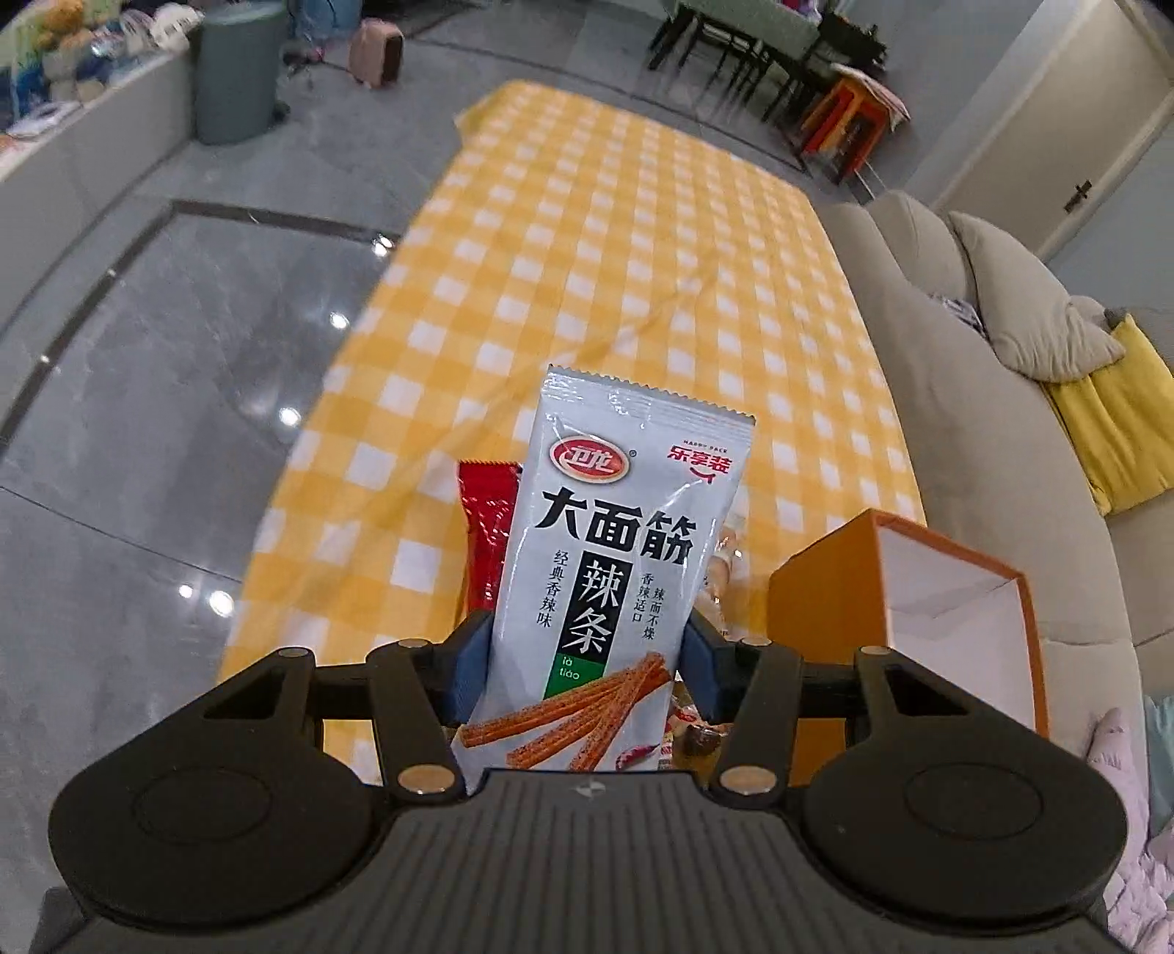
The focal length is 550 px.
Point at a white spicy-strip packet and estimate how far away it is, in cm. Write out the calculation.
Location: (624, 544)
Edge pixels: (503, 573), (686, 618)
Size in the image = √((686 - 503)² + (618 - 573)²) = 188 px
True size ≈ 4.4 cm
Depth = focal length · true size / size in the image = 550 · 4.4 / 188 = 12.9 cm
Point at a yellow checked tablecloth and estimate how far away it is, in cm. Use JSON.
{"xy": [624, 243], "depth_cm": 55.2}
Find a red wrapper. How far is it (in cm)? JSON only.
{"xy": [489, 536], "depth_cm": 29.9}
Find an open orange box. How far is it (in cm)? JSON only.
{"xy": [830, 588], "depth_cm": 32.0}
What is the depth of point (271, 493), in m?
0.688
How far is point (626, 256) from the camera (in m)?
0.541
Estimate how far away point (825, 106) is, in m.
2.080
